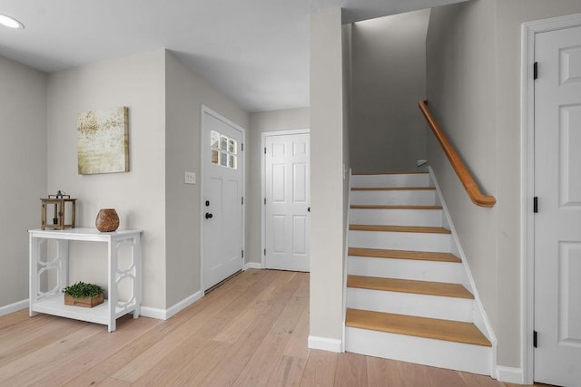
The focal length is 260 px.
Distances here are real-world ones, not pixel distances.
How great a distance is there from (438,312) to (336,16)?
7.17 ft

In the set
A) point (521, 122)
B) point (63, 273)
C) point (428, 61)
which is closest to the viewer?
point (521, 122)

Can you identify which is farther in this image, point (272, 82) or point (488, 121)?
point (272, 82)

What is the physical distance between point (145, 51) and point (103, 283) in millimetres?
2206

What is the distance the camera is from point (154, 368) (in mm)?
1612

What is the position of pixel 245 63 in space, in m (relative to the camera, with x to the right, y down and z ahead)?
(-0.45, -1.29, 2.55)

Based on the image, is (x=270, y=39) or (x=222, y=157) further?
(x=222, y=157)

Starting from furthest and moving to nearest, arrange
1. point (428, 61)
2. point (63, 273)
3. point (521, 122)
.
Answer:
point (428, 61) → point (63, 273) → point (521, 122)

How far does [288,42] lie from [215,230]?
2171 millimetres

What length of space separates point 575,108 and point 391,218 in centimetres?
143

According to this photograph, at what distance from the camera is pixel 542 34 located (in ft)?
4.74

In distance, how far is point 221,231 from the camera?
3.27m

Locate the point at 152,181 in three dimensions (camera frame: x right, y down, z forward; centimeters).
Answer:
(-124, -11, 229)

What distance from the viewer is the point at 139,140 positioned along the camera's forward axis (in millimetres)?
2338

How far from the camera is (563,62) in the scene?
1424mm

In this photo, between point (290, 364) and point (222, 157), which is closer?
point (290, 364)

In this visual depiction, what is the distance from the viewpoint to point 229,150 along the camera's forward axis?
11.4ft

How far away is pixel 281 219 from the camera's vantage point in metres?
3.80

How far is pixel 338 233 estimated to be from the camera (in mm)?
1771

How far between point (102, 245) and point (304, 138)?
2703mm

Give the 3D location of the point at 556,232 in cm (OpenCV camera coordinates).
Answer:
(148, 22, 143)

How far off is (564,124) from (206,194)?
2.94 metres

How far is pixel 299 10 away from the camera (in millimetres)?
1797
